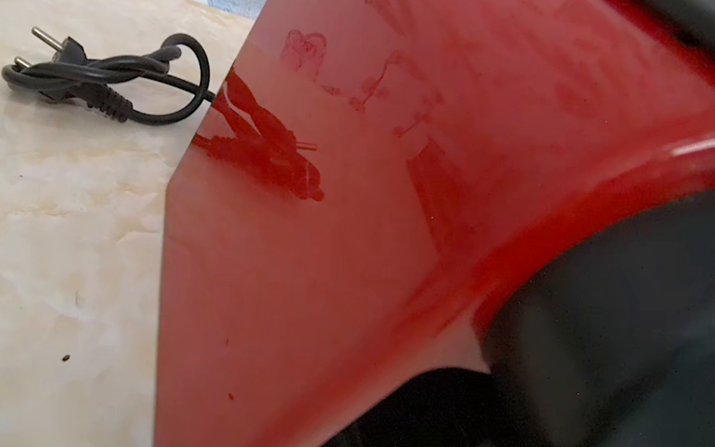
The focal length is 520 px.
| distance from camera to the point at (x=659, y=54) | 10 centimeters. |
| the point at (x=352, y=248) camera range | 13 centimeters. |
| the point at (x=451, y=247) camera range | 11 centimeters. |
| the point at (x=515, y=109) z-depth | 11 centimeters. |
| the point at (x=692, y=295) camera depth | 9 centimeters. |
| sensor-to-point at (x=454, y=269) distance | 11 centimeters. |
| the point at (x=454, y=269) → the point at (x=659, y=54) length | 5 centimeters. |
